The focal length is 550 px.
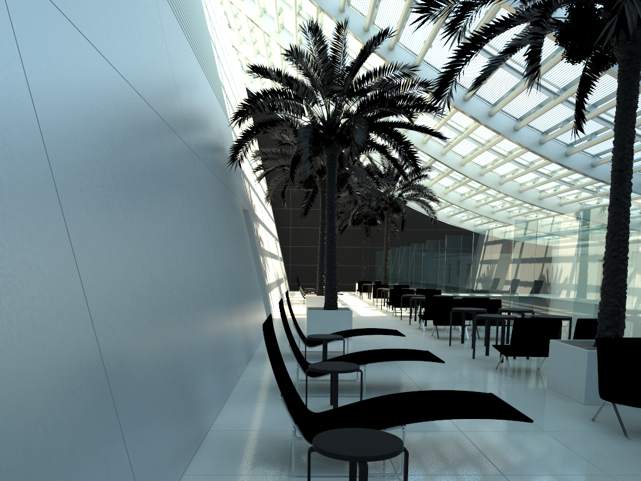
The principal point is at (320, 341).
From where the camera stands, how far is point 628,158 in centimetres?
658

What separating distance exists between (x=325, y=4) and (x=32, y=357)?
59.8ft

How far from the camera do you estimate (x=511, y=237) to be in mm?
13227

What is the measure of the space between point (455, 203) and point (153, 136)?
2669cm

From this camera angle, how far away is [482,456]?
4.60 meters

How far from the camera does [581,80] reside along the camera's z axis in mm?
8108

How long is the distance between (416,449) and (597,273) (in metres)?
6.10

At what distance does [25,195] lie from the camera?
2570mm

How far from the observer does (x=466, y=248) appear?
1687 centimetres

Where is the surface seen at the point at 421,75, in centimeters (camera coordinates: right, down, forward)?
(323, -852, 1745)

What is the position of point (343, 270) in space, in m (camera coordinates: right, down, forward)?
(1.58, -4.81, 36.84)

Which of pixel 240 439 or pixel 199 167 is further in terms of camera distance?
pixel 199 167

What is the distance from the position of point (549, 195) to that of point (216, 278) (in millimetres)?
19835

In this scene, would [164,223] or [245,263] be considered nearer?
[164,223]

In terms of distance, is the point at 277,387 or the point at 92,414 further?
the point at 277,387

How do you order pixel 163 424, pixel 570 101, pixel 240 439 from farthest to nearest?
pixel 570 101
pixel 240 439
pixel 163 424

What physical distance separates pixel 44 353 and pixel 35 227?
2.08 ft

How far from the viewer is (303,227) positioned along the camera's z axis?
36.4 m

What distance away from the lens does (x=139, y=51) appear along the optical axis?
5.72m

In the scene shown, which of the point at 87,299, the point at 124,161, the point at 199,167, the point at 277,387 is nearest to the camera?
the point at 87,299

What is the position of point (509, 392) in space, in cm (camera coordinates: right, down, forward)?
(244, 65, 704)

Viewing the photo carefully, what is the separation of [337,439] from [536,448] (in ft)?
7.77

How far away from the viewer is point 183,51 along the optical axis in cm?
908
